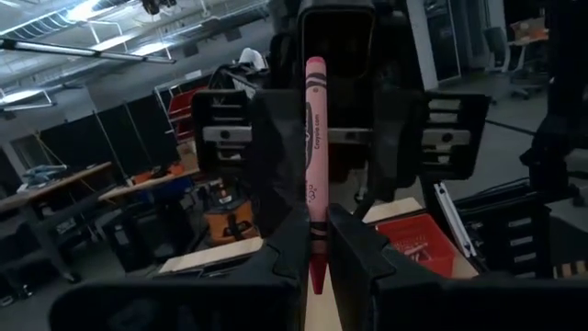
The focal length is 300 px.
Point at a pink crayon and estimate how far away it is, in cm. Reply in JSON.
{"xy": [317, 133], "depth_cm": 11.6}
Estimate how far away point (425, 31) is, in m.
4.546
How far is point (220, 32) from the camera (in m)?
4.400
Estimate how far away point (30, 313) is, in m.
2.556
